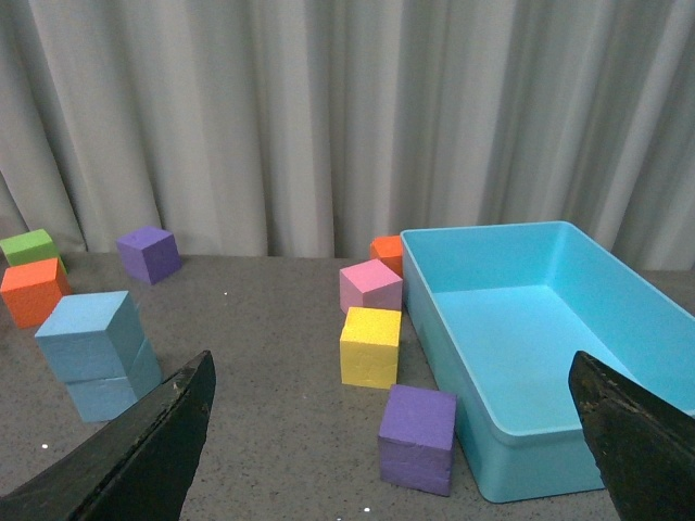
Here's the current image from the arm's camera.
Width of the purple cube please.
5.8 cm

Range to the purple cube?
33.9 cm

